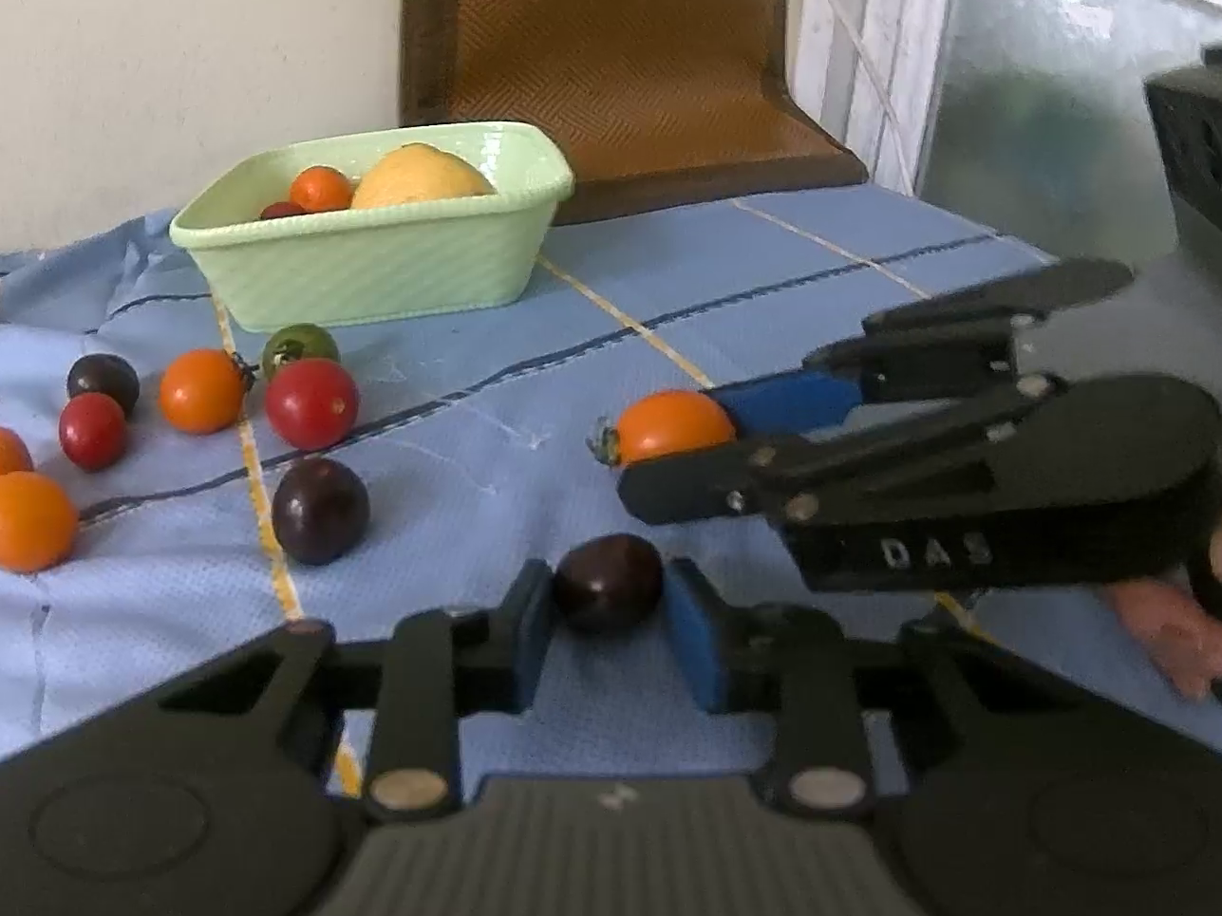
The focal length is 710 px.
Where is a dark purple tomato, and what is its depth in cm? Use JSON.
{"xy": [608, 581], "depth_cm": 14.4}
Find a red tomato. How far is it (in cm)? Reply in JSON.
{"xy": [312, 397], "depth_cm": 19.6}
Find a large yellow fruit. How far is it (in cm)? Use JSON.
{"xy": [412, 174], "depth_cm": 26.5}
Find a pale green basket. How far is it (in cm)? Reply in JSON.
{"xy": [333, 268], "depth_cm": 25.6}
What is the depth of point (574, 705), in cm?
14.4
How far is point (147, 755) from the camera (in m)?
0.055
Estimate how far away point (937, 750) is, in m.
0.071
